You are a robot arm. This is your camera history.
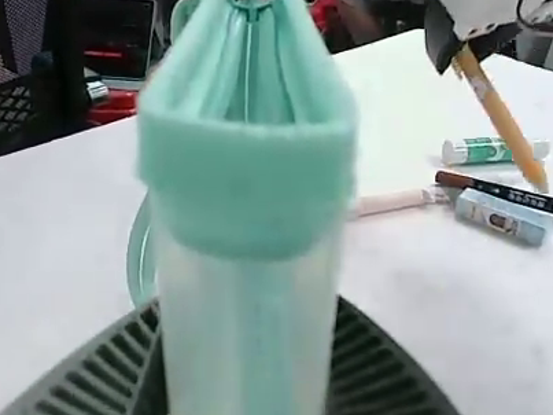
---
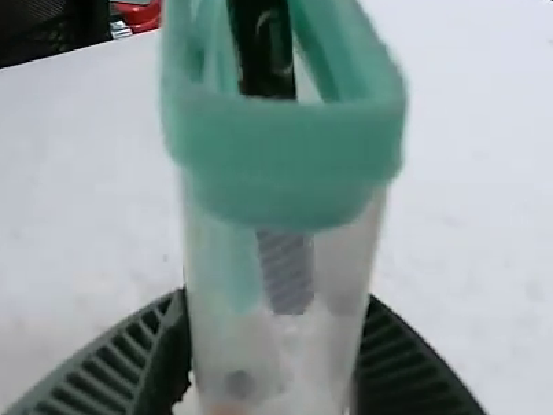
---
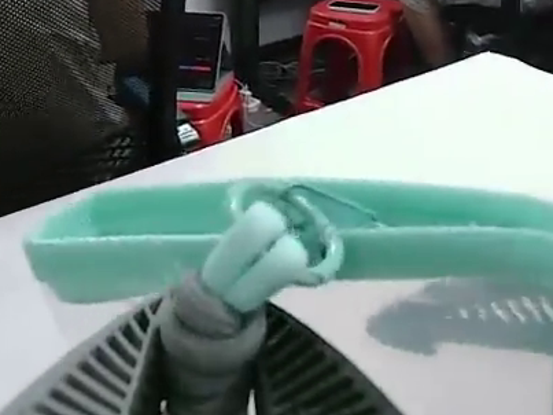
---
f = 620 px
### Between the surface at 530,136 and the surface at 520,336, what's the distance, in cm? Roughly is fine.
~23 centimeters

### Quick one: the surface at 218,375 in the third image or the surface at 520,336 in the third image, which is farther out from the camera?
The more distant is the surface at 520,336 in the third image.

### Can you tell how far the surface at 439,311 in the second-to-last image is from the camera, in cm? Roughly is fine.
Roughly 31 centimeters.

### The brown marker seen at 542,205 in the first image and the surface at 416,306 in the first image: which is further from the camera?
The brown marker seen at 542,205 in the first image is farther.

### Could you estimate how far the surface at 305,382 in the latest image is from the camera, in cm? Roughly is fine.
Maybe 10 centimeters.

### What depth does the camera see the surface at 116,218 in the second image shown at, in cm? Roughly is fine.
35 centimeters from the camera.

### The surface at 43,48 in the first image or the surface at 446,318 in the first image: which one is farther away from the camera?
My answer is the surface at 43,48 in the first image.

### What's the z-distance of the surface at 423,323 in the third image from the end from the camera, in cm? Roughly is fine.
Close to 33 centimeters.

